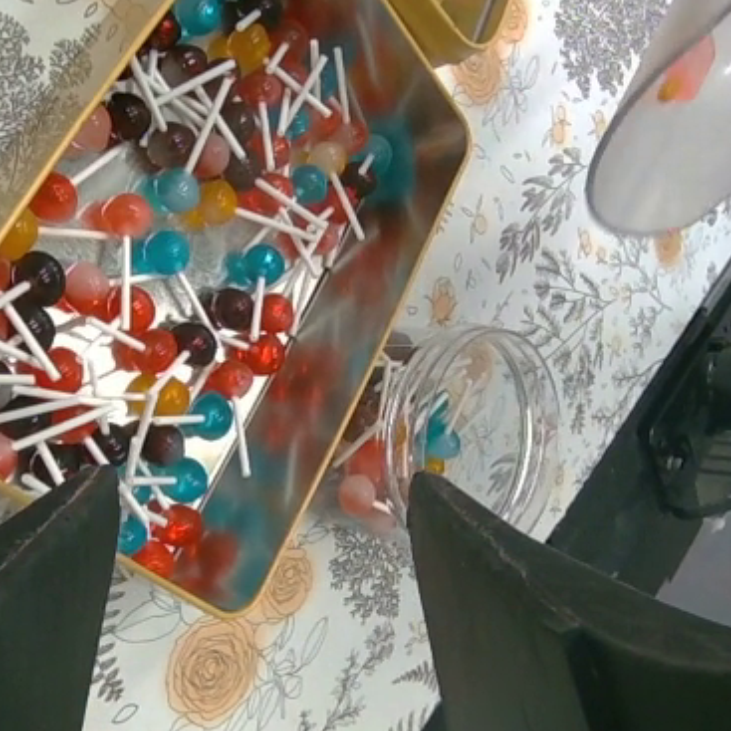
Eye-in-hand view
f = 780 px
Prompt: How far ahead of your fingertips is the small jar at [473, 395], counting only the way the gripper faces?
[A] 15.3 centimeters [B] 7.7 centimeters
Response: A

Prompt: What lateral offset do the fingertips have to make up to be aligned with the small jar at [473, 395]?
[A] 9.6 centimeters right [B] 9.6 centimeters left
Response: A

